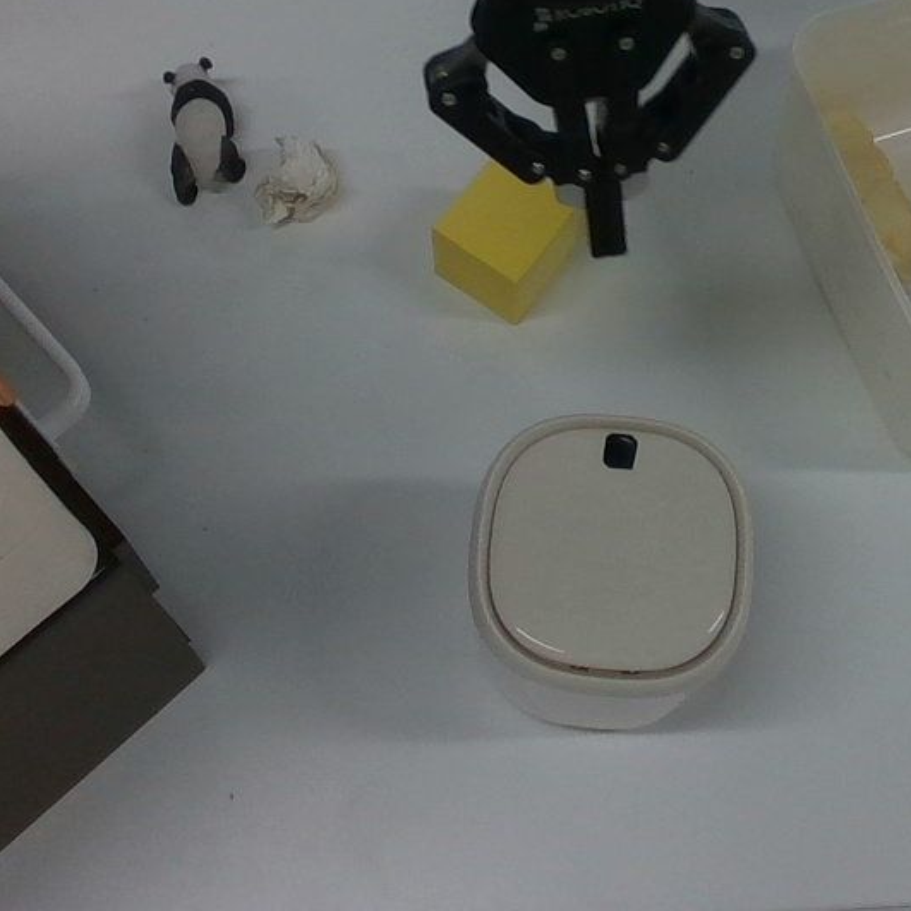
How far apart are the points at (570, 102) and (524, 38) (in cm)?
3.0
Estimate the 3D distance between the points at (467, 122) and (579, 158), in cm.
4.7
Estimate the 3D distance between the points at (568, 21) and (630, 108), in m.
0.04
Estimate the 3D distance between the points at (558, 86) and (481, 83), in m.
0.03
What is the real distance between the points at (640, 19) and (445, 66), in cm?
7.5
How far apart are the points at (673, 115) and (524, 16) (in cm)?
7.3
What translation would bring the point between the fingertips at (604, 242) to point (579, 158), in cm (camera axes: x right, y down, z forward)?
-1.2, -3.1, -4.2
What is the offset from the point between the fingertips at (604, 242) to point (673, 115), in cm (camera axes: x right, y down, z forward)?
2.5, -4.7, -4.7
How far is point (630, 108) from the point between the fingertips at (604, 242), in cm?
7.6
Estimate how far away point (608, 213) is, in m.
0.61
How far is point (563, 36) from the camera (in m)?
0.56
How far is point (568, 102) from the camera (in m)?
0.57
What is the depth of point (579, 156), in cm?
59.2
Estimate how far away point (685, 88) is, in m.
0.59
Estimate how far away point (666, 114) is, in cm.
60.8
